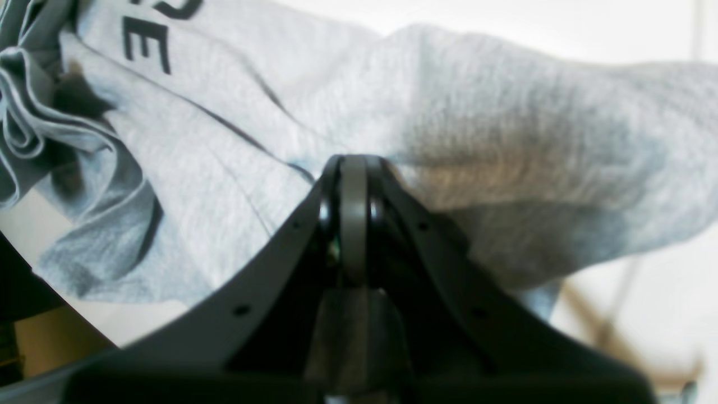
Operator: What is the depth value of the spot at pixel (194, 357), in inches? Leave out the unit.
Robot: 1.9
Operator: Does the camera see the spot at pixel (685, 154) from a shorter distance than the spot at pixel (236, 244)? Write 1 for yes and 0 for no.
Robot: 1
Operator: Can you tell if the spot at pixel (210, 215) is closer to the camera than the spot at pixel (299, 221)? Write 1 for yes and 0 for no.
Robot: 0
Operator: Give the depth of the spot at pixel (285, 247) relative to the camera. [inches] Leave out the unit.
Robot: 3.0
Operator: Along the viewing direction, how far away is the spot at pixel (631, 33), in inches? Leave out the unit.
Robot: 3.2
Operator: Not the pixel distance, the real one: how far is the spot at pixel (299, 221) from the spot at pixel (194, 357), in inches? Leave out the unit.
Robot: 1.7
